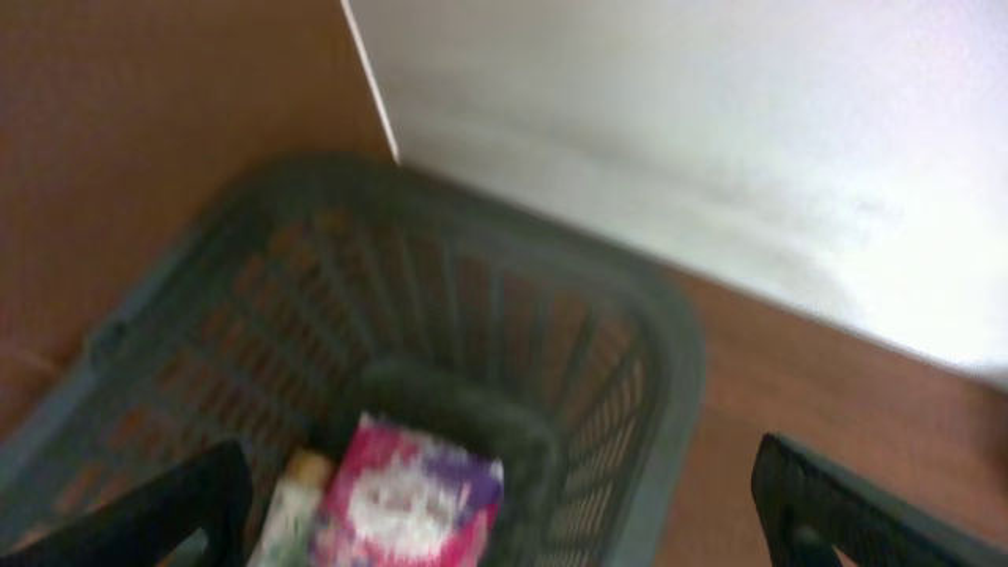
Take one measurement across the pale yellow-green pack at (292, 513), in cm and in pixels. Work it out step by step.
Physical size ≈ 3.9 cm
Edge pixels: (270, 505), (313, 521)
Size in the image = √((313 - 270)² + (521 - 505)²) = 46 px
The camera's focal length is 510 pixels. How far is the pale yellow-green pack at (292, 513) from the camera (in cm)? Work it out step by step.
Distance = focal length × physical size / size in the image = 510 × 3.9 / 46 = 43.2 cm
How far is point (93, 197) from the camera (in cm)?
36.0
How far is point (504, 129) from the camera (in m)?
0.573
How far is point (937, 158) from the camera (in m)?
0.378
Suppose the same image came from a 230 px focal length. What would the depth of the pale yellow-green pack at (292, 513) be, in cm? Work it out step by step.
Distance = focal length × physical size / size in the image = 230 × 3.9 / 46 = 19.5 cm
